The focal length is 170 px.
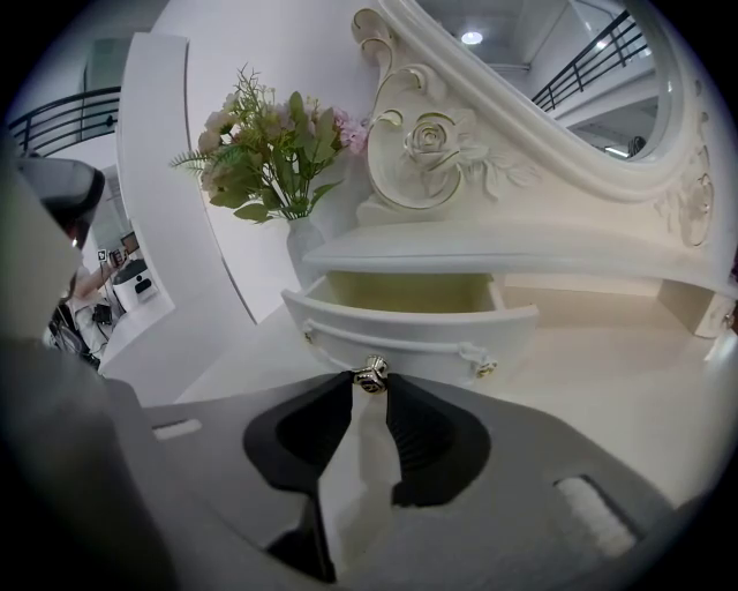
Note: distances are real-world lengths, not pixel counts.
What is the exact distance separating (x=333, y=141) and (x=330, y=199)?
0.290ft

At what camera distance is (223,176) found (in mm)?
152

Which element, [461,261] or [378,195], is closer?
[461,261]

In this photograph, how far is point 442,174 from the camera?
16.9 cm

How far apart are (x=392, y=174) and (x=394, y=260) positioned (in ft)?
0.49

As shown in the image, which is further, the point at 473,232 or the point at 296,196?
the point at 296,196

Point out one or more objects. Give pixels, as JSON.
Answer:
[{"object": "drawer", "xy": [437, 333]}]

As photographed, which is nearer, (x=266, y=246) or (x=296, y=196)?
(x=296, y=196)

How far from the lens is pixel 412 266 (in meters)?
0.11

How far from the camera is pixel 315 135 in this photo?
16.2 cm

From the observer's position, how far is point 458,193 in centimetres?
17.8

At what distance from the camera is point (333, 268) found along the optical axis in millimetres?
147

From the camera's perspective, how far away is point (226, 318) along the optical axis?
59.2 cm

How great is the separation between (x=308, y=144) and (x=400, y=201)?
0.457ft

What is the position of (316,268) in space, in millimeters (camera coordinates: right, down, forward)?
(-51, -24, 163)

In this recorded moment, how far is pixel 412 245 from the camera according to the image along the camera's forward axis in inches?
5.31

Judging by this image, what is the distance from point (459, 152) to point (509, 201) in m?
0.08

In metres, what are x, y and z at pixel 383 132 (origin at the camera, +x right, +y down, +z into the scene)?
(0.017, -0.197, 0.168)
